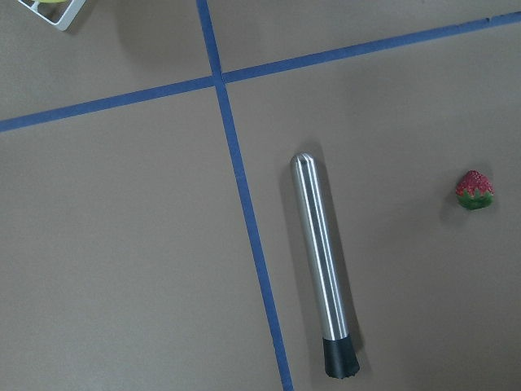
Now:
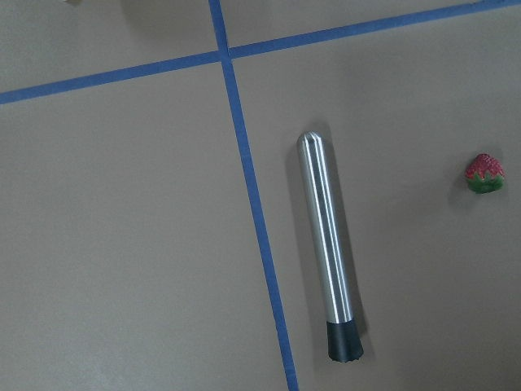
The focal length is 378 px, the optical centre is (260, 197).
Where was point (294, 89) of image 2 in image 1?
[286, 111]
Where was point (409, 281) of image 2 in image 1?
[403, 297]
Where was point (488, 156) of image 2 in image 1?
[477, 173]
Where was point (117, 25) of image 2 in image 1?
[114, 53]
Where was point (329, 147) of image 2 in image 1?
[321, 167]
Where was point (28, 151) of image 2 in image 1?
[29, 176]
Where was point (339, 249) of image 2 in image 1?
[333, 267]
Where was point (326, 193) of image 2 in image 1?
[319, 213]
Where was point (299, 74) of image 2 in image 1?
[291, 97]
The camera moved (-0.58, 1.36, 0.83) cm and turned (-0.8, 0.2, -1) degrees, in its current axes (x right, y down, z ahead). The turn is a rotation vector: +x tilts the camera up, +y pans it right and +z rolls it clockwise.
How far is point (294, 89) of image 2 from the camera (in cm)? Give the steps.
Match in image 1: (286, 111)
Lens distortion: small
With the camera's turn undone = (286, 111) rotated by (0.8, -0.2, 1) degrees = (286, 106)
Parallax in y = 106 - 89 = 17 px
Pixels from centre = 106 - 197 = -91 px
Depth = (focal length * move down - pixels from centre * move ahead) / parallax = (378 * 1.36 - (-91) * 0.83) / 17 = (514.08 - (-75.53)) / 17 = 589.61 / 17 = 34.7 cm
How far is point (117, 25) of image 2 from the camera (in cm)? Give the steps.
Match in image 1: (114, 53)
Lens distortion: small
With the camera's turn undone = (114, 53) rotated by (0.8, -0.2, 1) degrees = (114, 44)
Parallax in y = 44 - 25 = 19 px
Pixels from centre = 44 - 197 = -153 px
Depth = (focal length * move down - pixels from centre * move ahead) / parallax = (378 * 1.36 - (-153) * 0.83) / 19 = (514.08 - (-126.99)) / 19 = 641.07 / 19 = 33.7 cm
